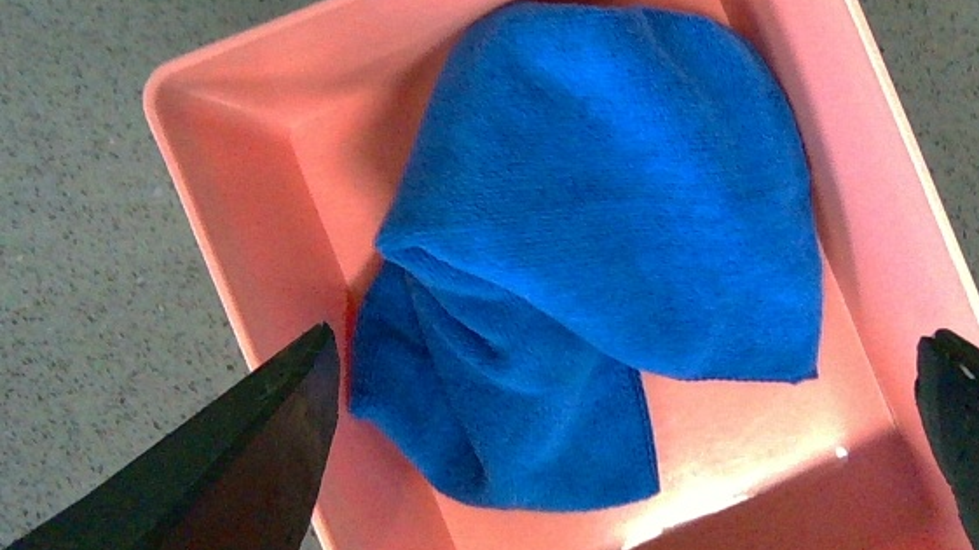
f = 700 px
1. Is the arm lined up on the towel near (602, 262), give or take 2 inches?
a. Yes
b. No
b.
2. how far forward must the claw go to be level with the towel near (602, 262)
a. 5.9 inches
b. 3.2 inches
a.
